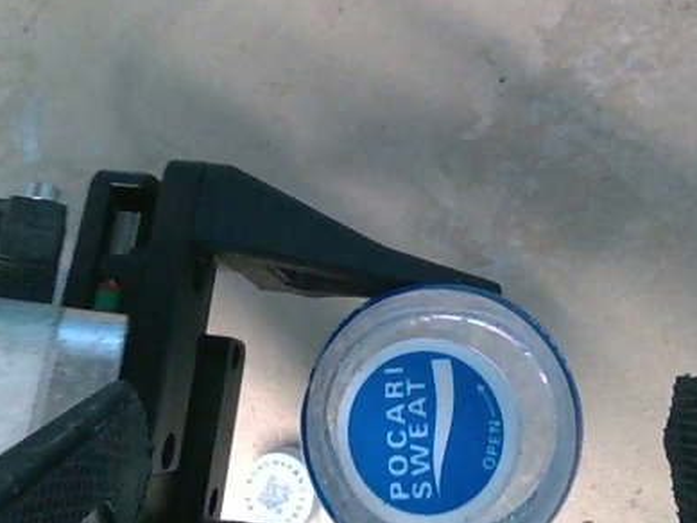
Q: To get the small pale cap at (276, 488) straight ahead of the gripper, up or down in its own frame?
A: Down.
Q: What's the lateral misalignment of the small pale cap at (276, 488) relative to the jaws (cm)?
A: 4.8 cm left.
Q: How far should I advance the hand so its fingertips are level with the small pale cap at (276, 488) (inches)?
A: 4.3 in.
